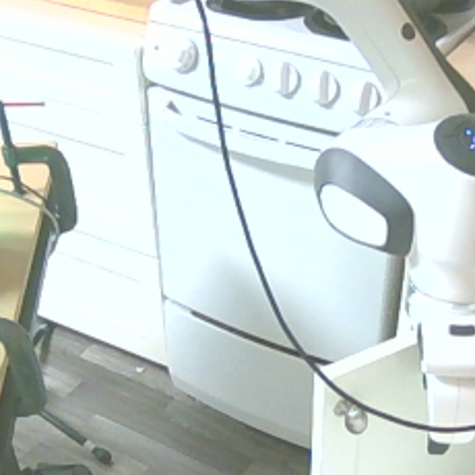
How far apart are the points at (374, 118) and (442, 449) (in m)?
0.336
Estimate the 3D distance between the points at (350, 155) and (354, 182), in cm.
2.3
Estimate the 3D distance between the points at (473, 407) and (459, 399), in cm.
1.5
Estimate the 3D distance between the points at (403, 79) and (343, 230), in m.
0.149
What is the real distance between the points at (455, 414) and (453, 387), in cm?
2.6
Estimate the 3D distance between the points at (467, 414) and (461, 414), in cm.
0.5
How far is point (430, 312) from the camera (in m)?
0.669
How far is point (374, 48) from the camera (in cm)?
70.2
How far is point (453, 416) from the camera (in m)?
0.677
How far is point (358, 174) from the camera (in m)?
0.634
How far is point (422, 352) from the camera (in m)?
0.658
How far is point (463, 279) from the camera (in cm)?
64.6
